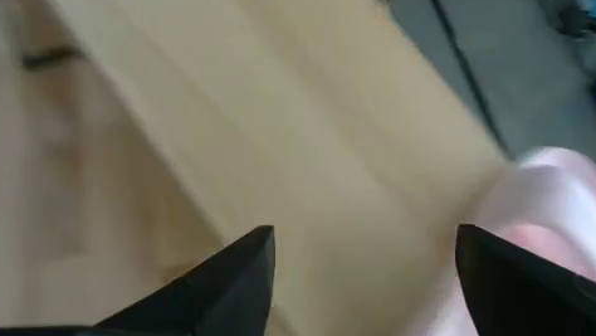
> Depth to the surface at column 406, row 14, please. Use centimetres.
~209.3 centimetres
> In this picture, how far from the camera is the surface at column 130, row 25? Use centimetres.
~21.6 centimetres
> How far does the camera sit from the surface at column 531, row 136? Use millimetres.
~2009 millimetres
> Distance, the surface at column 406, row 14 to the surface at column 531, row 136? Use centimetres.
~90.8 centimetres
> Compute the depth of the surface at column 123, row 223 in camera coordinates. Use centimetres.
~31.4 centimetres
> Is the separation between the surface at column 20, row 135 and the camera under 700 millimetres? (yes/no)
Yes
